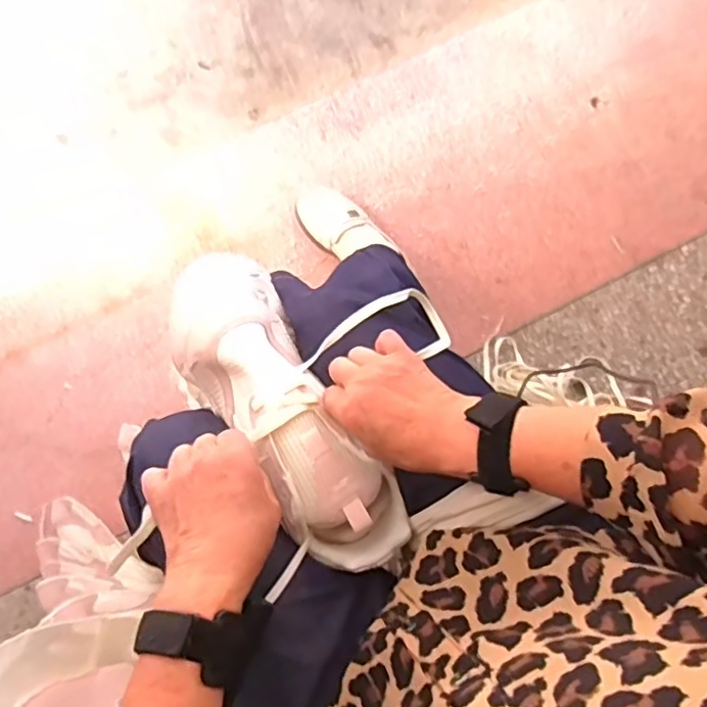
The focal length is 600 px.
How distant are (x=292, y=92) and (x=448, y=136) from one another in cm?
28.0

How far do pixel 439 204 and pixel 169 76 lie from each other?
53.4cm

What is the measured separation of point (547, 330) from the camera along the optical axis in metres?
0.95

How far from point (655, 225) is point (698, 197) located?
0.09 m

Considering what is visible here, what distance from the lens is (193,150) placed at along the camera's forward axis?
1.00 meters

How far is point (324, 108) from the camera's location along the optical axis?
101.3cm

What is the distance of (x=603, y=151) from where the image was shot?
1.01 metres

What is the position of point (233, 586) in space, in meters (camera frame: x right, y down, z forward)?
(-0.067, 0.129, 0.336)

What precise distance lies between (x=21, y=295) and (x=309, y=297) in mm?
644

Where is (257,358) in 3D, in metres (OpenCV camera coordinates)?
(-0.076, 0.003, 0.476)

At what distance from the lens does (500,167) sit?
100.3cm

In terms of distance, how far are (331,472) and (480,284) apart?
0.59 m

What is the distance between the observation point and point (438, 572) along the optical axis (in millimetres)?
414

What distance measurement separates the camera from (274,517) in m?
0.38

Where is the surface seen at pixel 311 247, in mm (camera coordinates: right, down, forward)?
(-68, -170, 960)

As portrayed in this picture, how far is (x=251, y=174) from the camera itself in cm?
99.5

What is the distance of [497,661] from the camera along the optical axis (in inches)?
12.33

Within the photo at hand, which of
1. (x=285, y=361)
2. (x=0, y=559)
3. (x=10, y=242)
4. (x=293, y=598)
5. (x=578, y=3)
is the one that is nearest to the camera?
(x=293, y=598)

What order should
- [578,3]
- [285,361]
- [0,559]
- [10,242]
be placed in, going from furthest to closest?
[578,3]
[10,242]
[0,559]
[285,361]

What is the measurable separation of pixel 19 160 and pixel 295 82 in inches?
19.60

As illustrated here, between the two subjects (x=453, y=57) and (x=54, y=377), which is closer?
(x=54, y=377)

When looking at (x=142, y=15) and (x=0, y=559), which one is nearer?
(x=0, y=559)
